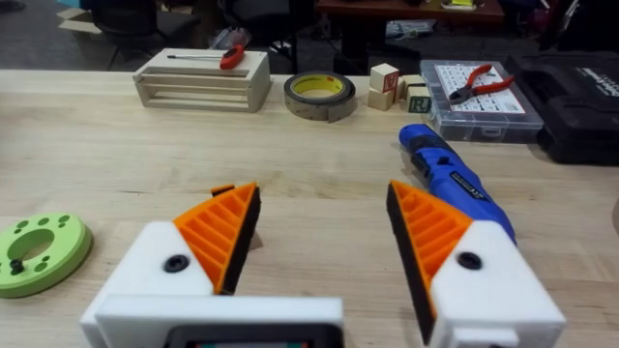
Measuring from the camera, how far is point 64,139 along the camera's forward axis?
1.622ft

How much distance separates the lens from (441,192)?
0.36 metres

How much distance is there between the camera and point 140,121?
53.0 centimetres

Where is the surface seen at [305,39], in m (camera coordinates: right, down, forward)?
(-0.076, -1.160, 3.168)

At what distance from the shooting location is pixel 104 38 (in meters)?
2.75

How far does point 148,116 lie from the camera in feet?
1.77

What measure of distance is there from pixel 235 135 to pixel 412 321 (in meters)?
0.33

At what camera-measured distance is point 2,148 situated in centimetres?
48.0

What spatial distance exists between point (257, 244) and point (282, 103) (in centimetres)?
27.6

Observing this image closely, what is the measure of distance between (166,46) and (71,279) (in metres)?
2.01

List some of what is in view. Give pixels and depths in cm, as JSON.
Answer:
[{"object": "blue screwdriver", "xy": [450, 174], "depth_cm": 36.8}, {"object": "lime-green disc", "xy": [34, 253], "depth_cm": 34.4}]

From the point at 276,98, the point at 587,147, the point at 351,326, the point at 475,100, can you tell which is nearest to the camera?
the point at 351,326

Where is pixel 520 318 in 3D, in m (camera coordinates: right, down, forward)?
(0.059, 0.043, 0.101)

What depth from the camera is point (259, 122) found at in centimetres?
52.3

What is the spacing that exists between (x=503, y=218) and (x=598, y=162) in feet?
0.73

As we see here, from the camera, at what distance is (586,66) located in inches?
20.21

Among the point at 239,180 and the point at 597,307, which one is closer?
the point at 597,307

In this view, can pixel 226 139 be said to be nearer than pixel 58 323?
No
